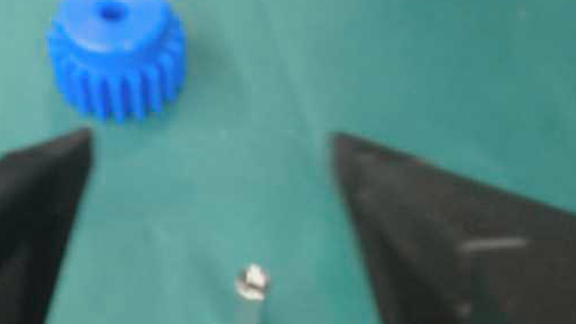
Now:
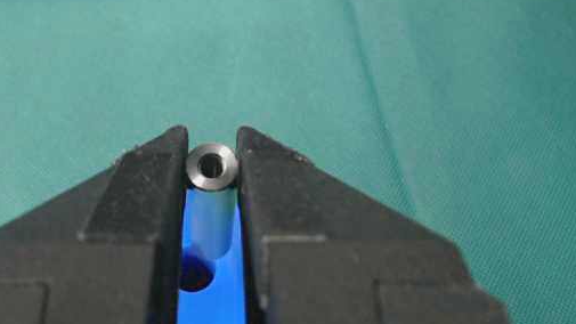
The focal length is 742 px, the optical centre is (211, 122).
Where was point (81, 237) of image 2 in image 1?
on the gripper
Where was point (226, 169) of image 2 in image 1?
moved
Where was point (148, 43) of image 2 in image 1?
out of view
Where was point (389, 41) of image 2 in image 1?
out of view
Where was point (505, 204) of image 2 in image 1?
[328, 6]
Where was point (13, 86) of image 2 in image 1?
out of view
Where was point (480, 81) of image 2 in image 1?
out of view
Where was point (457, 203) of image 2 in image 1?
[297, 7]
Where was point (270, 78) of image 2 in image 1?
out of view
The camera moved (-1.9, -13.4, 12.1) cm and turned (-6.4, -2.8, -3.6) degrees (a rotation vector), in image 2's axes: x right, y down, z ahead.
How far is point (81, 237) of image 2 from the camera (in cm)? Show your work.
In image 1: it moves with the camera, so can't triangulate
Estimated depth ≈ 9.6 cm
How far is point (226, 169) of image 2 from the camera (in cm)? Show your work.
In image 1: it moved, so can't triangulate
Estimated depth ≈ 14.4 cm
